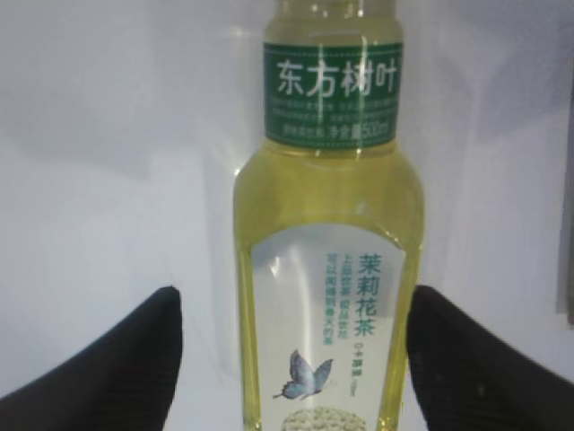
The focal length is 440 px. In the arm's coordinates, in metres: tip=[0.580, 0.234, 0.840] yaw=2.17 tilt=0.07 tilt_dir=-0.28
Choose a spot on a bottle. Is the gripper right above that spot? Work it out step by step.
Bottle: pixel (327, 270)
Going straight down, the gripper lands at: (297, 298)
Error right in the image ≈ 0.009 m
Error up in the image ≈ 0.010 m
Image right, in the arm's axes = (cos(yaw), sin(yaw)) = (cos(2.17), sin(2.17)) = (-0.564, 0.826)
Image up, in the arm's axes = (-sin(yaw), cos(yaw)) = (-0.826, -0.564)
Move = error right · image right + error up · image up = 0.009 · (-0.564, 0.826) + 0.010 · (-0.826, -0.564) = (-0.013, 0.002) m
Target = tip + move = (0.580, 0.234) + (-0.013, 0.002) = (0.567, 0.236) m
Distance to move = √((-0.013)² + 0.002²) = 0.013 m
Lined up (within 0.02 m)? 0.013 < 0.02, so yes
